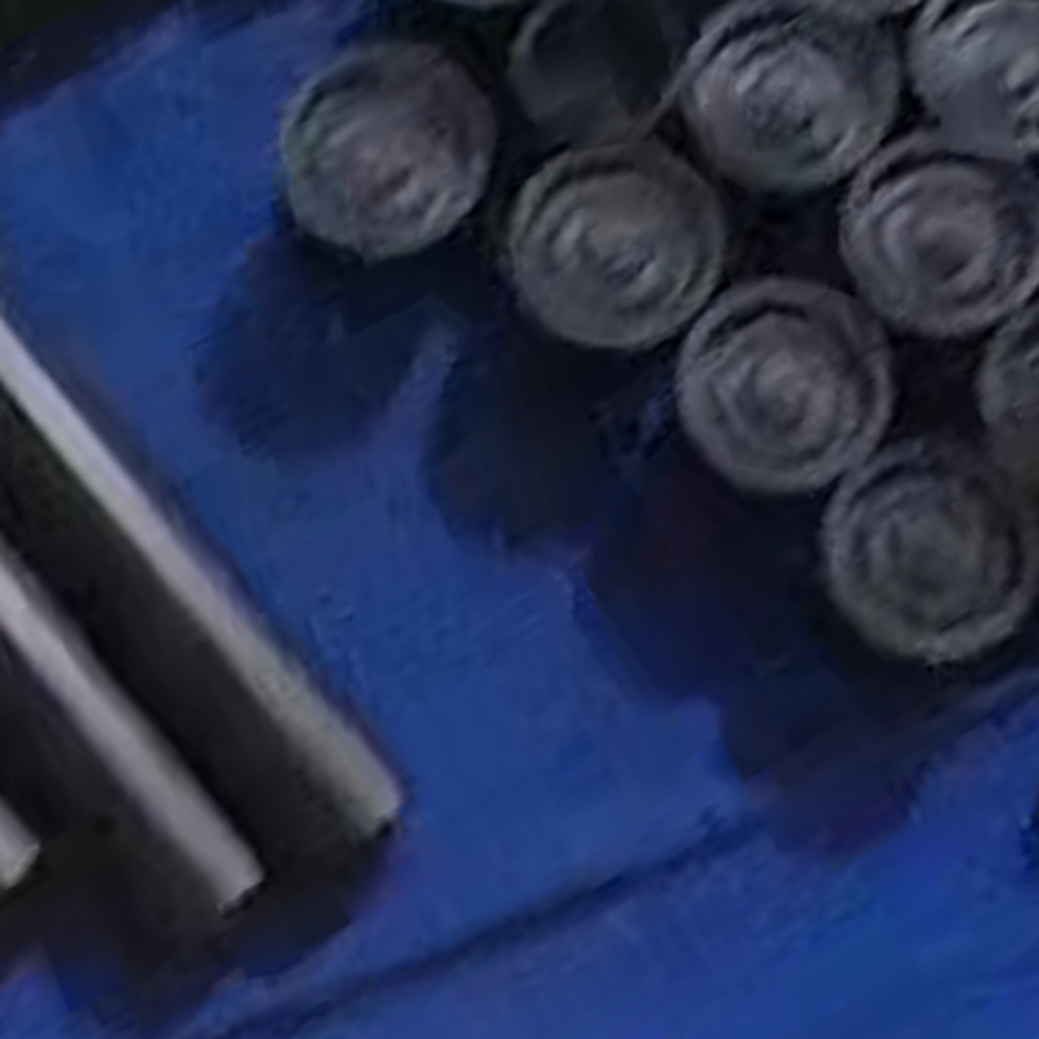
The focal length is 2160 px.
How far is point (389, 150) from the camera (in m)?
0.357
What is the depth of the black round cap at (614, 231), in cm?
35.9
